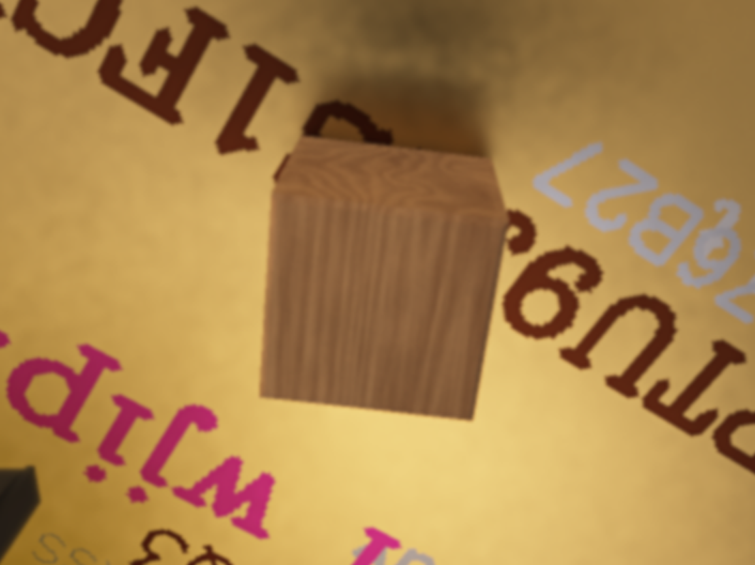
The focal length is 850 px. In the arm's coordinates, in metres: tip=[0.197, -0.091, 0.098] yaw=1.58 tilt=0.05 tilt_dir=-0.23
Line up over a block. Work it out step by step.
Block: at (382, 278)
Where the gripper would land: (411, 289)
Error right in the image ≈ -0.005 m
Error up in the image ≈ 0.002 m
Image right, in the arm's axes = (cos(yaw), sin(yaw)) = (cos(1.58), sin(1.58)) = (-0.009, 1.000)
Image up, in the arm's axes = (-sin(yaw), cos(yaw)) = (-1.000, -0.009)
Move = error right * image right + error up * image up = -0.005 * (-0.009, 1.000) + 0.002 * (-1.000, -0.009) = (-0.002, -0.005) m
Target = tip + move = (0.197, -0.091) + (-0.002, -0.005) = (0.195, -0.096) m
Distance to move = sqrt((-0.002)^2 + (-0.005)^2) = 0.005 m
Lined up before the move (within 0.02 m)? 0.005 < 0.02, so yes
